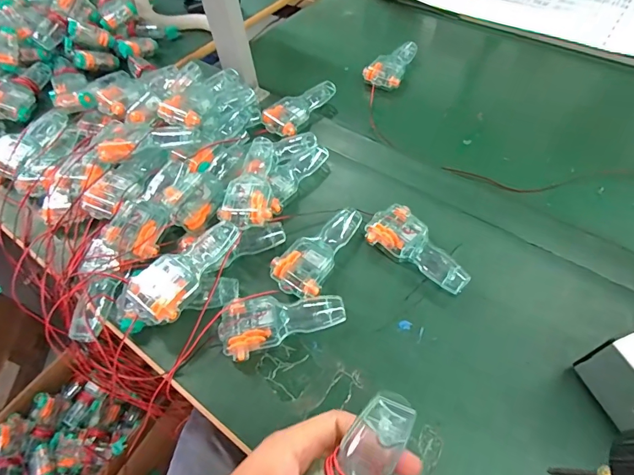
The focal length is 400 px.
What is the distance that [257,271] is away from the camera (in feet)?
1.50

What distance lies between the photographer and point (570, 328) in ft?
1.30

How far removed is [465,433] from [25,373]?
1.20m

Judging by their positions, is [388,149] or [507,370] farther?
[388,149]

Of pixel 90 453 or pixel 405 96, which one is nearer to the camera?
pixel 405 96

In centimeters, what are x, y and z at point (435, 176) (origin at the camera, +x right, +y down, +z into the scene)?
(16.1, -8.3, 53.3)

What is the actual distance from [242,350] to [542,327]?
30.0cm

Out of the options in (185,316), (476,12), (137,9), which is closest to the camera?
(185,316)

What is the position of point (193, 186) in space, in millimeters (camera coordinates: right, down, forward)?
(-139, -57, 447)

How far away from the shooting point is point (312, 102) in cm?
58.2

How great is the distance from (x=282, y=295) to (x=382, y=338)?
0.11 metres

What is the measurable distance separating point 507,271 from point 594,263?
0.10m

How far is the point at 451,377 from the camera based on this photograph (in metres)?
0.37

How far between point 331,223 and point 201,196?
15.3 cm

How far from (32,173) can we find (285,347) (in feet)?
1.37

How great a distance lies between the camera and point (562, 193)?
0.50 m

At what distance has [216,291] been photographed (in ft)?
1.39

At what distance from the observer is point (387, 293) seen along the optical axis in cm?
43.1

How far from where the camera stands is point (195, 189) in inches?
17.68

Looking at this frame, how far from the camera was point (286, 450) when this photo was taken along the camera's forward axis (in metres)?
0.26

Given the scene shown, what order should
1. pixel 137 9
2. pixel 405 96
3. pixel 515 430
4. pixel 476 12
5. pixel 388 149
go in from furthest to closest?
pixel 476 12 > pixel 137 9 > pixel 405 96 > pixel 388 149 > pixel 515 430

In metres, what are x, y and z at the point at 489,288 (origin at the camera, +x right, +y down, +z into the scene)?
(0.187, 0.055, 0.427)

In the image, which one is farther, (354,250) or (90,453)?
(90,453)
